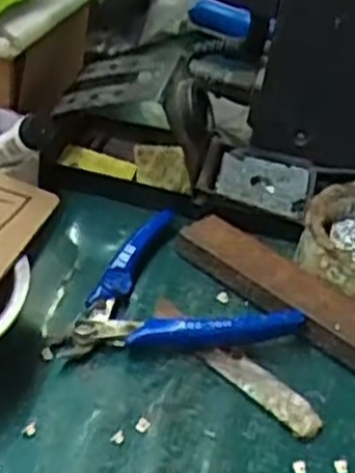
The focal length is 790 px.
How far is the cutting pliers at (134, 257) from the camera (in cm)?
40.1
